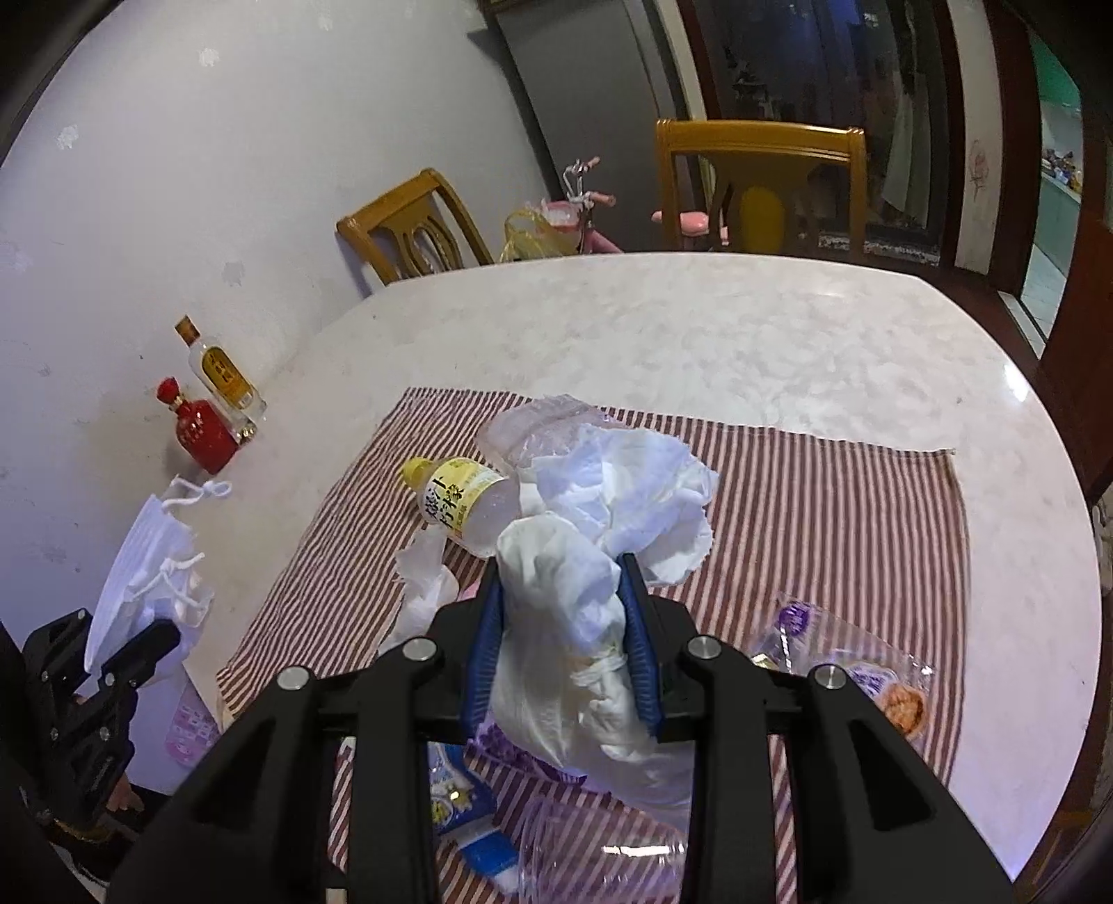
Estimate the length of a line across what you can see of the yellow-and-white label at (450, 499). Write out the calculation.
Actual size ≈ 5.5 cm
Endpoints: (435, 520), (479, 463)
Size in the image = √((479 - 435)² + (520 - 463)²) = 72 px
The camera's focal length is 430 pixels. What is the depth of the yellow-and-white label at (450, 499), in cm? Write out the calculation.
Distance from the camera = focal length × actual size / size in the image = 430 × 5.5 / 72 = 32.8 cm
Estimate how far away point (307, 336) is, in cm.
85.9
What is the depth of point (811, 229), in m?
0.609
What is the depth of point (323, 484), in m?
0.465
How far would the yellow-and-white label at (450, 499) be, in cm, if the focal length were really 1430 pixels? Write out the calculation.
Distance from the camera = focal length × actual size / size in the image = 1430 × 5.5 / 72 = 109.2 cm
